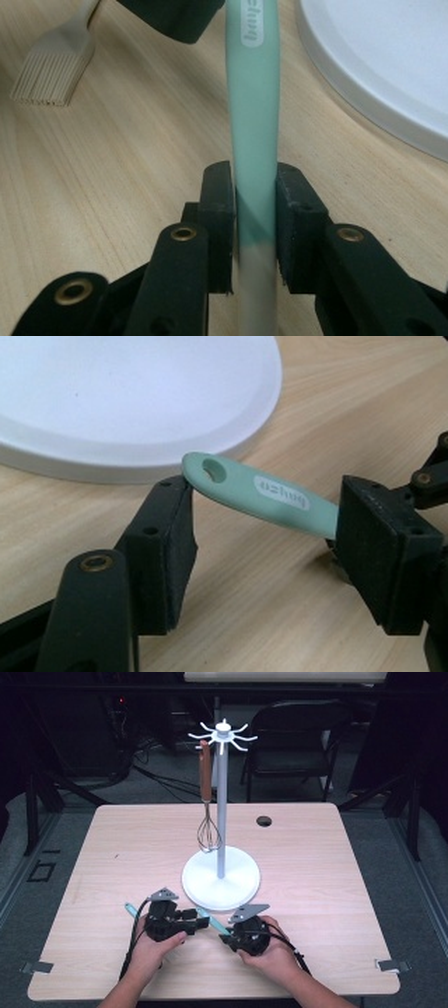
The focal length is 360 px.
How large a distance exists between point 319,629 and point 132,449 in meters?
0.11

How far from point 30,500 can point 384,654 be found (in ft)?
0.53

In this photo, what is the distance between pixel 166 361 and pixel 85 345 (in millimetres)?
38

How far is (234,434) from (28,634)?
0.13 metres

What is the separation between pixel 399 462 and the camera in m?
0.24

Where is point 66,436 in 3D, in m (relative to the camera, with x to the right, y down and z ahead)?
(-0.060, -0.026, 0.140)

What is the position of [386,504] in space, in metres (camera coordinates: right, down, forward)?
(0.040, 0.000, 0.087)

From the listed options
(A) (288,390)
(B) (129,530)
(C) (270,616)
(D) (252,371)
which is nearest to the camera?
(B) (129,530)

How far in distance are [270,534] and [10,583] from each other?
0.339ft

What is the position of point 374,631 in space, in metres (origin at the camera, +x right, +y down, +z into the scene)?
(0.070, 0.059, 0.163)

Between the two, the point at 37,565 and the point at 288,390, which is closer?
the point at 37,565

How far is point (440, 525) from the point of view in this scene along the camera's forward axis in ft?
0.73

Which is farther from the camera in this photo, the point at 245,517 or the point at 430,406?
the point at 430,406

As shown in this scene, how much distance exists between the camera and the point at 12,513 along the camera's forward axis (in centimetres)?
12.9

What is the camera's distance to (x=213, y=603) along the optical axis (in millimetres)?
141

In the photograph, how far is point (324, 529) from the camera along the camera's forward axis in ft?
0.36

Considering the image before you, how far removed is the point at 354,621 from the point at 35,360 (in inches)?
7.03

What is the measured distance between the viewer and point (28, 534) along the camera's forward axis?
5.03 inches

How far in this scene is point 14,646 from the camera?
0.229ft

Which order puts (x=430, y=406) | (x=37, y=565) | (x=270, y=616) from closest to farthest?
(x=37, y=565)
(x=270, y=616)
(x=430, y=406)

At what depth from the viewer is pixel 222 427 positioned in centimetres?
17.5

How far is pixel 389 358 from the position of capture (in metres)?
0.32
